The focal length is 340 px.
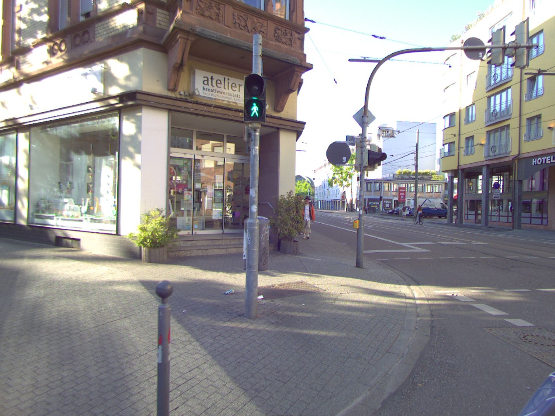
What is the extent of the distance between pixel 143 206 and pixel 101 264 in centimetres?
139

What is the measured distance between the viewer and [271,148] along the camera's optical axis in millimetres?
9479

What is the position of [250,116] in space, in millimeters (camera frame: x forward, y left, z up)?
(4123, 325, 1058)

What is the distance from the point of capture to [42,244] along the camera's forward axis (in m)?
9.19

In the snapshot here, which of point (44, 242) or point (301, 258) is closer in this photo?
point (301, 258)

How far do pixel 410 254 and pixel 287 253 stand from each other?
440 centimetres

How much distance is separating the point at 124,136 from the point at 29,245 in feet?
13.6

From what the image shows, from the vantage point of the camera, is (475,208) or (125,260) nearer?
(125,260)

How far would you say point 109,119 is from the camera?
329 inches

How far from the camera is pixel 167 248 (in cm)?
724

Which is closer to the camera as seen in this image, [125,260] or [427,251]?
[125,260]

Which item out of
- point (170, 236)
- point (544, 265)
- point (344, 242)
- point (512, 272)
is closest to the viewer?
point (170, 236)

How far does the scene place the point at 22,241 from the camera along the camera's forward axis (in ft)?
32.2

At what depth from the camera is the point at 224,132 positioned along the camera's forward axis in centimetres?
981

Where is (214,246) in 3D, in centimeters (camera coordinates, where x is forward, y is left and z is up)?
(828, 151, -88)

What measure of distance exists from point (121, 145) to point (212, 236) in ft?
9.49

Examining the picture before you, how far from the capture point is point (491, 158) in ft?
89.4

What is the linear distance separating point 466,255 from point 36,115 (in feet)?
42.4

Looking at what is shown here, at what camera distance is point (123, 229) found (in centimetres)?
769

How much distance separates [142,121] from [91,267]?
304 centimetres

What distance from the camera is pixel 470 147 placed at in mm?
30028

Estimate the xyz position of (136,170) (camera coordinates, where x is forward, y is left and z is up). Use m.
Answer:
(7.47, 3.04, 0.77)

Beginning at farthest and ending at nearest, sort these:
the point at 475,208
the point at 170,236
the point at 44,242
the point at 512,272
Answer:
the point at 475,208 → the point at 44,242 → the point at 512,272 → the point at 170,236
